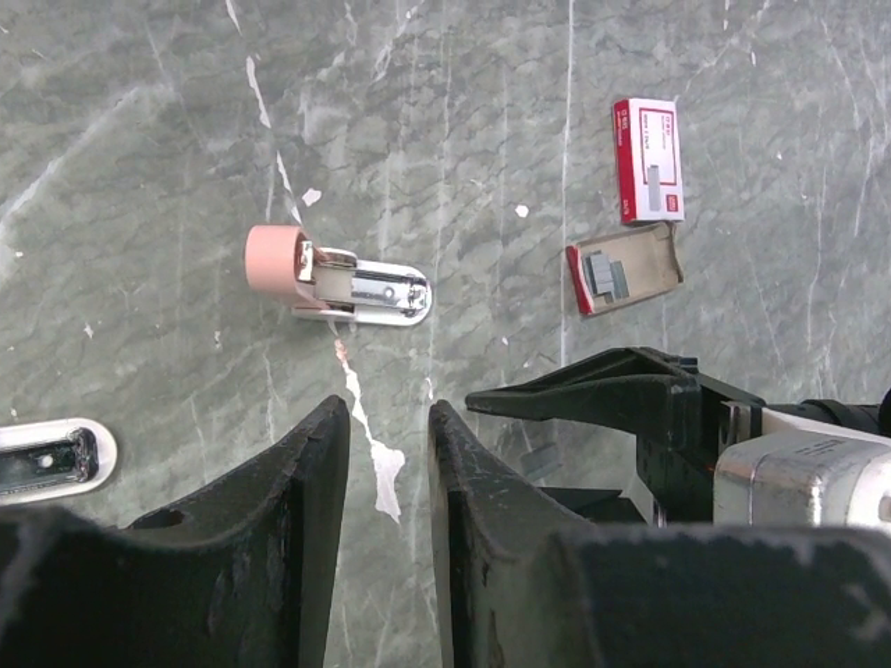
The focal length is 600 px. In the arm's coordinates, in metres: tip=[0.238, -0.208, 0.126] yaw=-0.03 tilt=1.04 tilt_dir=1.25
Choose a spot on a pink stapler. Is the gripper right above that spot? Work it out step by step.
Pink stapler: pixel (337, 288)
Where the gripper would land: (273, 398)
Offset right in the image ≈ 0.020 m
Offset up in the image ≈ 0.046 m
Image right, in the arm's axes = (cos(yaw), sin(yaw)) = (cos(-0.03), sin(-0.03)) = (1.000, -0.030)
Image up, in the arm's axes = (-sin(yaw), cos(yaw)) = (0.030, 1.000)
Move = offset right × image right + offset up × image up = 0.020 × (1.000, -0.030) + 0.046 × (0.030, 1.000) = (0.021, 0.045) m
Target = tip + move = (0.238, -0.208) + (0.021, 0.045) = (0.259, -0.163) m
Length of the move = √(0.021² + 0.045²) = 0.050 m
Lined up (within 0.02 m)? 0.050 ≥ 0.02, so no
